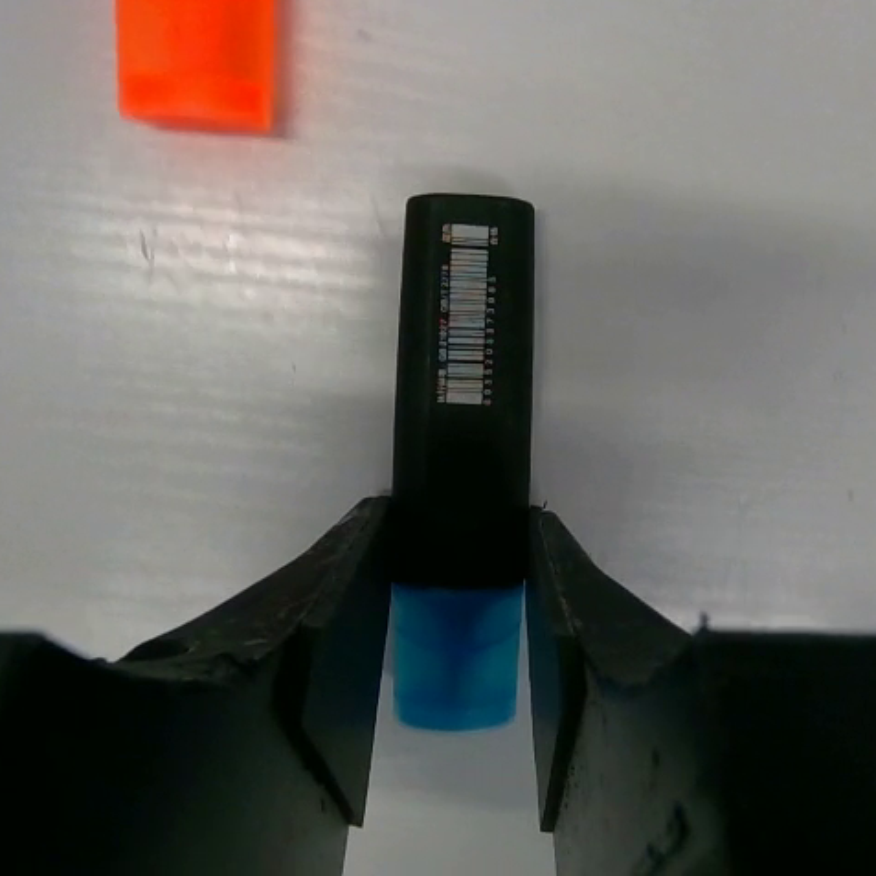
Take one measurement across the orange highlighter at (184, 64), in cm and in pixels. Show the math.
Physical size ≈ 2.6 cm
Opposite edges: (118, 64), (276, 64)
Size in pixels = 276 - 118 = 158 px
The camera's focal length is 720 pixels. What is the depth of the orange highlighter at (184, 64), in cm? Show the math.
Depth = focal length * physical size / size in pixels = 720 * 2.6 / 158 = 11.8 cm
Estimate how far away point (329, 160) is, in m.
0.14
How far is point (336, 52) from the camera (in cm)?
13.4
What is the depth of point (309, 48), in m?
0.13
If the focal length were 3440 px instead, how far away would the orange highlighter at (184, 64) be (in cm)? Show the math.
Depth = focal length * physical size / size in pixels = 3440 * 2.6 / 158 = 56.6 cm
